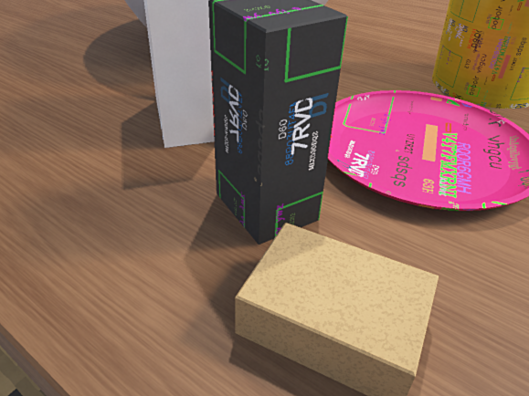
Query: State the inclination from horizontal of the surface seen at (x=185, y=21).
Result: 90 degrees.
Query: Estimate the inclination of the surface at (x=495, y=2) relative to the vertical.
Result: 1 degree.
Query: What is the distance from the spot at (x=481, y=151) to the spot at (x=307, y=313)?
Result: 20 centimeters.
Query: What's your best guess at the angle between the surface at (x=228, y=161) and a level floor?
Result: 90 degrees.
